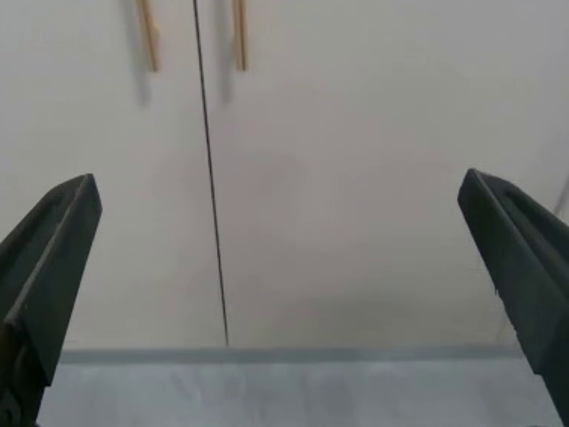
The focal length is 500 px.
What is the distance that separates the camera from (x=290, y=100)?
484mm

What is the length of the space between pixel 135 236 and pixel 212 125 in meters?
0.185

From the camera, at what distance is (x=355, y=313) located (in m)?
0.710

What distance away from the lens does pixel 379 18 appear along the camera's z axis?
439mm

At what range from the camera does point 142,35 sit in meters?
0.415

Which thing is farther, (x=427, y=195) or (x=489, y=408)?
(x=489, y=408)

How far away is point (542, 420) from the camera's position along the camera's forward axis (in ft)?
2.612

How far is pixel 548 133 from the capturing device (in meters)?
0.532

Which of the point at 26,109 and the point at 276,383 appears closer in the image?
the point at 26,109

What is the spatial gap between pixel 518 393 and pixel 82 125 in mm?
786

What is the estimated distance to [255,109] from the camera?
1.600 ft

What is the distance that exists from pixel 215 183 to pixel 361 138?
0.167 metres

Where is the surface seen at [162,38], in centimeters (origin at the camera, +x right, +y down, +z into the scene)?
(-11.3, -16.0, 43.4)

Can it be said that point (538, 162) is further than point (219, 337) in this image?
No

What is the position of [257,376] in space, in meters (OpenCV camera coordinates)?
(-0.050, 0.283, 0.847)

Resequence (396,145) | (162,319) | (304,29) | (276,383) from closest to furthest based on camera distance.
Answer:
(304,29) → (396,145) → (162,319) → (276,383)

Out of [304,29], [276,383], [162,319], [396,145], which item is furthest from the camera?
[276,383]

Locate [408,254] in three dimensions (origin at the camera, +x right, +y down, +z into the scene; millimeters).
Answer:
(155, 51, 636)

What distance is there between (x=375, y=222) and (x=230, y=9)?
0.302m

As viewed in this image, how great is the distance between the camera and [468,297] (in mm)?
701

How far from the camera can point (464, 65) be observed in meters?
0.475

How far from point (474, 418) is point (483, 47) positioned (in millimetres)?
597

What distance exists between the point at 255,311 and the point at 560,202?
0.409m
